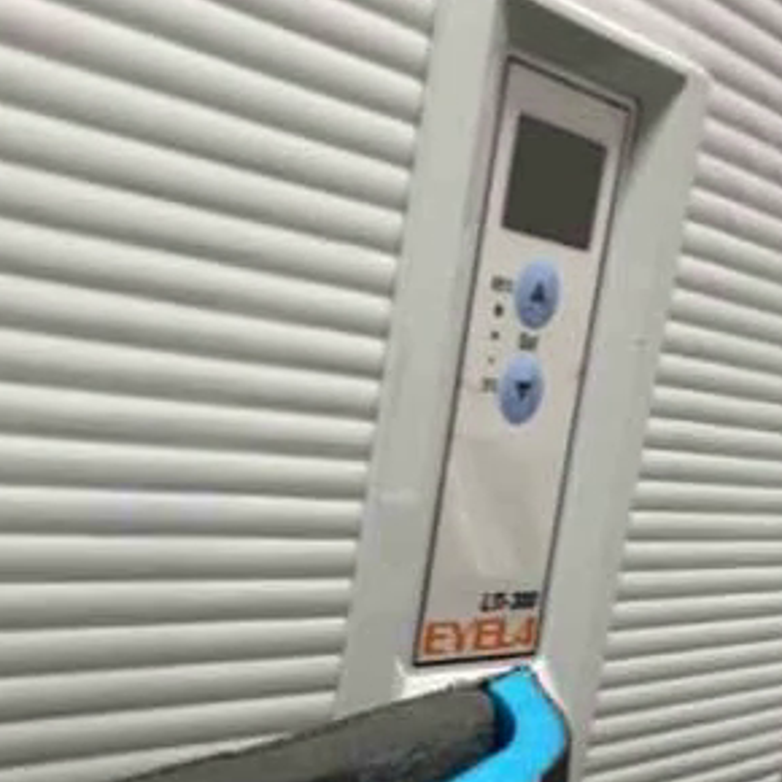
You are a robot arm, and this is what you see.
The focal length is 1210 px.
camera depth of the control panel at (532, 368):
24.4 cm
